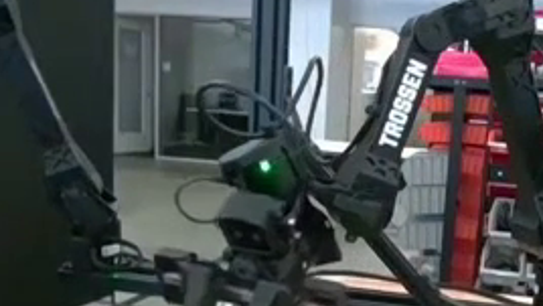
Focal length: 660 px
### Where along the depth axis is the point at (21,298), counting from the camera? Answer in cm.
Maybe 291.7 cm.

### Where along the depth axis is the point at (276,167), counting from the camera? Answer in cm.
Maybe 62.2 cm.

### Where along the depth axis is the point at (361,298), counting from the camera? Answer in cm.
Maybe 80.5 cm.

### Where along the depth axis is the point at (191,3), counting from the camera? Answer in cm.
Maybe 543.4 cm.

### Where along the depth axis is the point at (483,37), counting from the camera? Answer in cm.
Maybe 65.6 cm.

